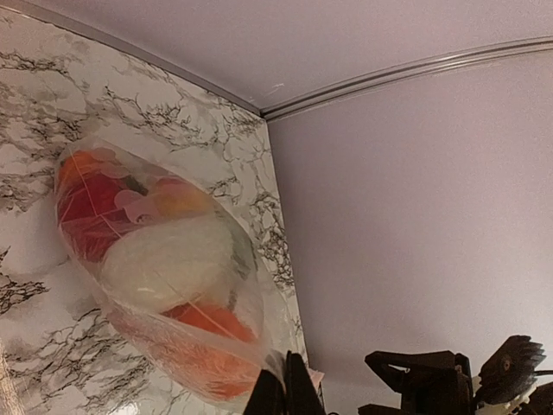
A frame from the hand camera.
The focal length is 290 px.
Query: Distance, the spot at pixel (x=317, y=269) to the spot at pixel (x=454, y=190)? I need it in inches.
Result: The distance is about 15.1 inches.
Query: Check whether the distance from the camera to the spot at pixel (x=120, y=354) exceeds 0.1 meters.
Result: Yes.
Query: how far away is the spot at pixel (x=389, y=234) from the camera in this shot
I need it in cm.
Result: 64.8 centimeters from the camera.
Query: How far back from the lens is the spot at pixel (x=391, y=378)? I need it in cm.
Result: About 21.8 centimeters from the camera.
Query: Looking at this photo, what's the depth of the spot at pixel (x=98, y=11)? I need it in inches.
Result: 11.3 inches from the camera.
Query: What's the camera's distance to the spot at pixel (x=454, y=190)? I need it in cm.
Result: Looks like 58.0 centimeters.
